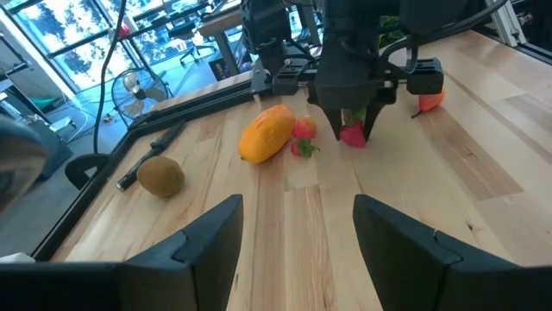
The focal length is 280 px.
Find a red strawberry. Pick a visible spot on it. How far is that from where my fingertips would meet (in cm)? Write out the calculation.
Where the fingertips would meet: pixel (303, 207), depth ≈ 11.0 cm
Red strawberry: pixel (354, 138), depth ≈ 35.4 cm
Forward = object depth - fingertip depth = 35.4 - 11.0 = 24.4 cm
Right of the fingertips ≈ 8.6 cm
Down from the fingertips ≈ -4.4 cm
Straight-line distance = √(forward² + right² + down²) = √(24.4² + 8.6² + (-4.4)²) = 26.2 cm
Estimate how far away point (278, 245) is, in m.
0.284
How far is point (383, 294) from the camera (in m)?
0.083
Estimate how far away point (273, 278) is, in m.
0.257
